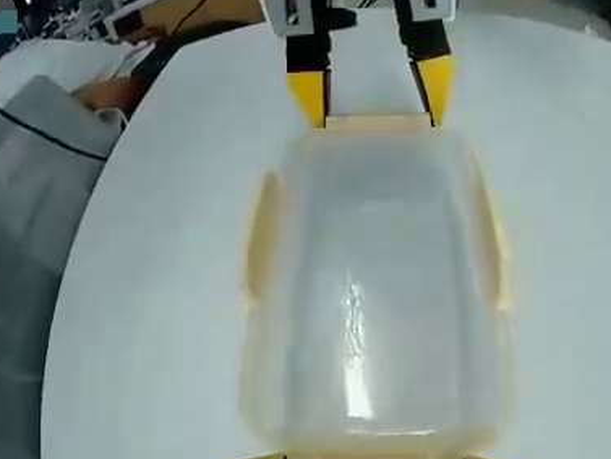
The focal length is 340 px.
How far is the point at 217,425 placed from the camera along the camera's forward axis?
18.0cm

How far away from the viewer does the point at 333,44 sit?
0.43 m

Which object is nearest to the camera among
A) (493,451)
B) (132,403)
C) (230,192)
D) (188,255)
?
(493,451)

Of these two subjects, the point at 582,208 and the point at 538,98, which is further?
the point at 538,98

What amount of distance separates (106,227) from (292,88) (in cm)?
23.8

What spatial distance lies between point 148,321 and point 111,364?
4.8cm

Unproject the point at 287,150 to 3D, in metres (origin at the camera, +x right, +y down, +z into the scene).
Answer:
(-0.018, -0.072, 0.306)

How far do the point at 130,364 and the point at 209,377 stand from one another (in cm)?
7.2

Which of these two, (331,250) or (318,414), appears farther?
(331,250)

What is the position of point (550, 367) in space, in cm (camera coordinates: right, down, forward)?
(14.8, 8.0, 15.6)

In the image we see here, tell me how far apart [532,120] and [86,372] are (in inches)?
18.66

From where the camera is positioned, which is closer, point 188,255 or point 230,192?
point 188,255

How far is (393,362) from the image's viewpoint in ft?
0.57

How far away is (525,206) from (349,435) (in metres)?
0.21

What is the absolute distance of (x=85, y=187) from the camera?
37.0cm

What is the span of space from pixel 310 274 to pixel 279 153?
0.446ft

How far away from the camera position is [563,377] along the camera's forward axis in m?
0.15

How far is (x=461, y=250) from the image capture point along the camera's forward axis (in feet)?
0.69

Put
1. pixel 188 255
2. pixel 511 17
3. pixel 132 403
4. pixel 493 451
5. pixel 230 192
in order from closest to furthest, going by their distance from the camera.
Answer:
pixel 493 451
pixel 132 403
pixel 188 255
pixel 230 192
pixel 511 17

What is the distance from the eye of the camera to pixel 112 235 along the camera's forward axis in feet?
0.97

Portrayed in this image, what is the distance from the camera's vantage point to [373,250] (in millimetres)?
221

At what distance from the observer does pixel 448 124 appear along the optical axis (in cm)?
29.4

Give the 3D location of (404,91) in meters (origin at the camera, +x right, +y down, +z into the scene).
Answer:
(0.097, -0.150, 0.333)
